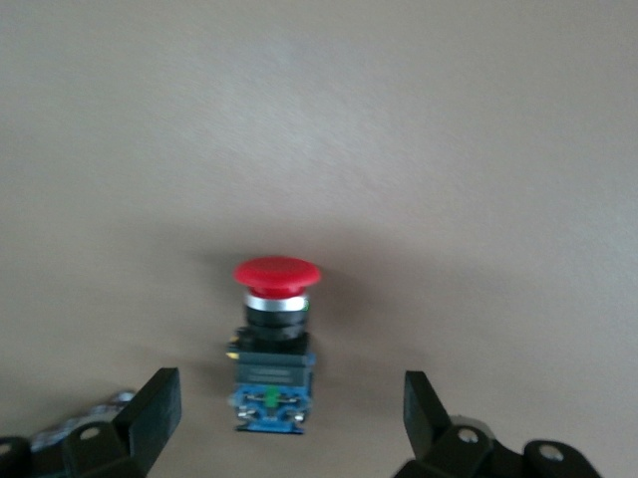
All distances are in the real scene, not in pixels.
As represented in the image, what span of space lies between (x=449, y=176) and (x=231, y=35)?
0.411 feet

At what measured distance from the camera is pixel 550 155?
18.9cm

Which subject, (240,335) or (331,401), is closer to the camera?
(240,335)

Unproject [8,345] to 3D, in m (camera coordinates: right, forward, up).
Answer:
(-0.165, 0.201, -0.055)

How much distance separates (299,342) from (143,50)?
159 mm

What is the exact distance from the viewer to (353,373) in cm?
20.3

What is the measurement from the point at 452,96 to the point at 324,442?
191 millimetres

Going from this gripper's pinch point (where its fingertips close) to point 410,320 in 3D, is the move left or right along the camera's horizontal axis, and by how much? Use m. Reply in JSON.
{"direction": "right", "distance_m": 0.057}

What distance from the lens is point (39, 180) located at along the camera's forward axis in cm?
19.1

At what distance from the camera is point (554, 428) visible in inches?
8.12

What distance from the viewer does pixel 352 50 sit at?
0.602ft

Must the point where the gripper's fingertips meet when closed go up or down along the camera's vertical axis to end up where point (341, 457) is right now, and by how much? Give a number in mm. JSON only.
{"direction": "down", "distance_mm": 59}

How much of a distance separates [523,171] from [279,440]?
190mm

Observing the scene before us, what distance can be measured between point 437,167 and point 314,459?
0.17m

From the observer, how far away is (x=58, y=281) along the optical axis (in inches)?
7.75

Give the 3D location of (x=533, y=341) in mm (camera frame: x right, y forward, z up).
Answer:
(111, 200, -53)

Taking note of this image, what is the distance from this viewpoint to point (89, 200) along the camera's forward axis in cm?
19.2

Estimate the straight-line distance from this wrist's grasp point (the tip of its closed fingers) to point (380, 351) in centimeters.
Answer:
5.6

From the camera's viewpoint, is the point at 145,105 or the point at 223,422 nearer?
the point at 145,105

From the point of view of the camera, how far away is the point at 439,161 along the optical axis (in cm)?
19.0

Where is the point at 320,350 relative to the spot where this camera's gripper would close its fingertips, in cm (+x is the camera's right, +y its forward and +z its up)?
(1.0, 3.8, 0.2)

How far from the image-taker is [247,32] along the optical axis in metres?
0.18

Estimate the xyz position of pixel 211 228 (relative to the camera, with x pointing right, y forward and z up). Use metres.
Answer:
(-0.055, 0.194, 0.006)

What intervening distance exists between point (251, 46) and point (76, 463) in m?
0.17
